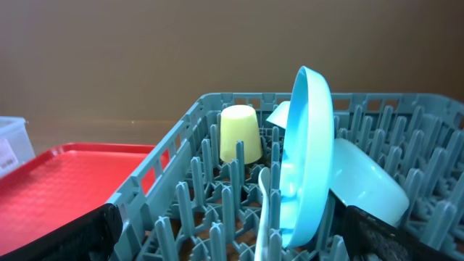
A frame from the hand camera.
Straight-line range from the fingertips to the light blue bowl at column 316, row 152: 9.8 cm.
The gap from the gripper tips to the red serving tray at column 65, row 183 is around 44.8 cm.
With respect to the fingers, the yellow cup is located on the right.
Along the gripper's pointing direction, the yellow cup lies ahead of the fingertips by 27.4 cm.
